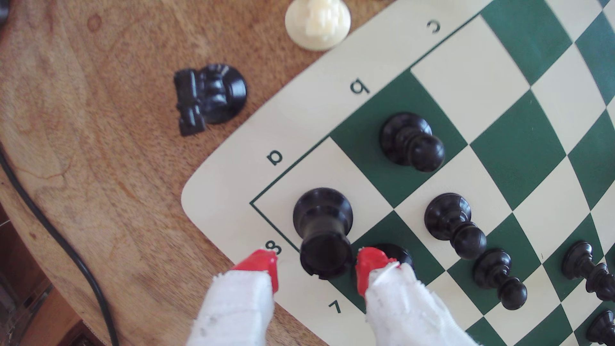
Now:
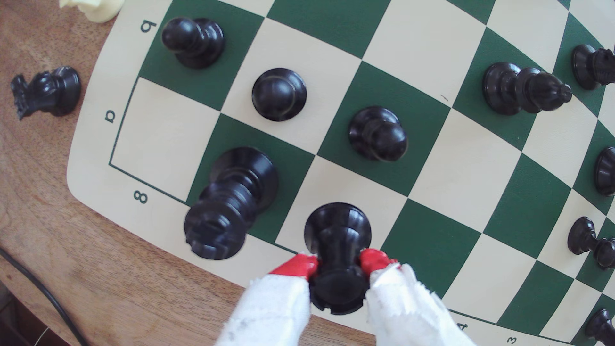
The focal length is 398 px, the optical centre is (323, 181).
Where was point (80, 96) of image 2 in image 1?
[241, 113]
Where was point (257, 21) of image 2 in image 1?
[460, 144]
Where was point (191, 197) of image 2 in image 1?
hidden
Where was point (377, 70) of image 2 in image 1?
[517, 222]
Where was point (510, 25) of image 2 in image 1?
[601, 215]
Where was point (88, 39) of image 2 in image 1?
[276, 54]
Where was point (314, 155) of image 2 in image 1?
[445, 270]
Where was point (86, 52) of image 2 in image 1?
[268, 68]
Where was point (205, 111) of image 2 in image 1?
[381, 202]
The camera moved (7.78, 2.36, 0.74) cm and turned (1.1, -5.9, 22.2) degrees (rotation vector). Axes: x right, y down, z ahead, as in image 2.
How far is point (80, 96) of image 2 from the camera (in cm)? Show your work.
Same point in image 1: (241, 113)
Lens distortion: too large to triangulate
Depth ≈ 12.8 cm
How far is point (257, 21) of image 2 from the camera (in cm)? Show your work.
Same point in image 1: (460, 144)
Lens distortion: too large to triangulate
Depth ≈ 12.4 cm
